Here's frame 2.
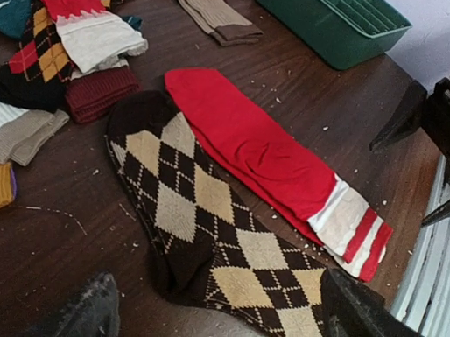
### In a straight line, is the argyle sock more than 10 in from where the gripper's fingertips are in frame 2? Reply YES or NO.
NO

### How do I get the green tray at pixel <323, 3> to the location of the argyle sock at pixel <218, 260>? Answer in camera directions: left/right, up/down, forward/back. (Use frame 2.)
6.2 in left / 11.3 in down / 7.1 in back

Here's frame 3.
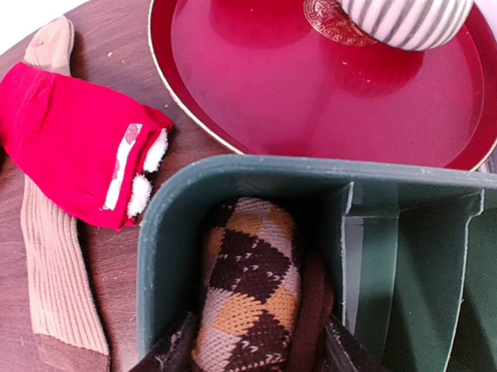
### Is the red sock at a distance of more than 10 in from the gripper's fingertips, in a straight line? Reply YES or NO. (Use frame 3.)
NO

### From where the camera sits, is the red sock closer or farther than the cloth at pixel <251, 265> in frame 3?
farther

